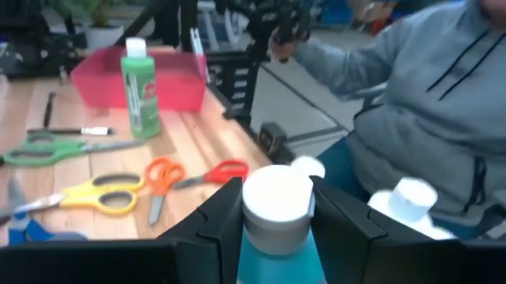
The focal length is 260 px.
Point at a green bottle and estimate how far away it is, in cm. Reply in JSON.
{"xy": [137, 63], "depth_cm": 39.4}
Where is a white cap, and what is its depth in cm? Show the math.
Pixel: (136, 42)
Edges: (136, 37), (136, 57)
Span in pixels = 57 - 37 = 20 px
Actual span ≈ 3.1 cm
Depth = focal length · actual span / span in pixels = 260 · 3.1 / 20 = 40.3 cm
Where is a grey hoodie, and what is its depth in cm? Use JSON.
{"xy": [428, 135], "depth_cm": 66.4}
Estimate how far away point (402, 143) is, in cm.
69.8
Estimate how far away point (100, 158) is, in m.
0.411
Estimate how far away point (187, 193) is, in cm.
38.1
